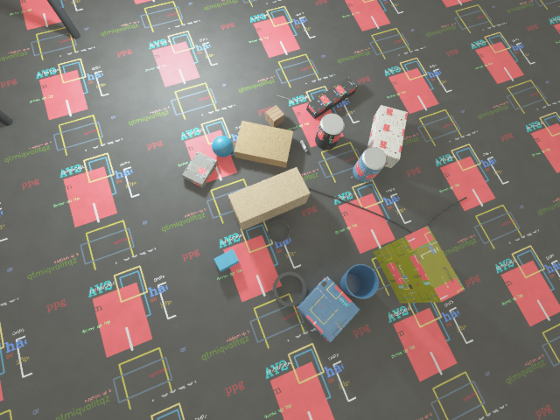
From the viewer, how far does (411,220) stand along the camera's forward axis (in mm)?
1032

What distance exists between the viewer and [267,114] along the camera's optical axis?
1061mm

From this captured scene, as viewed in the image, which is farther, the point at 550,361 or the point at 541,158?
the point at 541,158

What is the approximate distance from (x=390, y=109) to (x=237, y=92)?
0.518m

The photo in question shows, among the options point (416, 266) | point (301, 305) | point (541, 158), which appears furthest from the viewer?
point (541, 158)

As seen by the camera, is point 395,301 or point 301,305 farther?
point 395,301

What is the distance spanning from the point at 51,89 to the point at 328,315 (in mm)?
1141

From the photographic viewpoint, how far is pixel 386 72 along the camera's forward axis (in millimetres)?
1190

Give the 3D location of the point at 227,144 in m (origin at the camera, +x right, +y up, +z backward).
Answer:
(-0.162, 0.200, -0.998)

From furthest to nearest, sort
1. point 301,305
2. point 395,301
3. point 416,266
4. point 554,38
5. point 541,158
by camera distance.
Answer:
point 554,38 → point 541,158 → point 395,301 → point 301,305 → point 416,266

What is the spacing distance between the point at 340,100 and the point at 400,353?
0.818 meters

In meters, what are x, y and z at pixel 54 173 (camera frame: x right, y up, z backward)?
(-0.691, 0.111, -1.000)

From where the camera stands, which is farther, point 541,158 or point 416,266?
point 541,158

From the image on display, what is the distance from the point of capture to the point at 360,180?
1.048 meters

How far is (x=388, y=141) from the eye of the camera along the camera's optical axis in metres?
1.031

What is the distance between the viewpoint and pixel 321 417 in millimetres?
858

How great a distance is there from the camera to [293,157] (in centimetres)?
106.8

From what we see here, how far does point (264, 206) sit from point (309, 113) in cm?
40.8

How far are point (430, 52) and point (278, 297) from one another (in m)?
1.065

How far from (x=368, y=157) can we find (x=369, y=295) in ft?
1.290

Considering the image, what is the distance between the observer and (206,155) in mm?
1020

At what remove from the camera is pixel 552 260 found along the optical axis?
3.362ft

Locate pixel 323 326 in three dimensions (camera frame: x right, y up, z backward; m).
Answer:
(0.116, -0.313, -0.873)
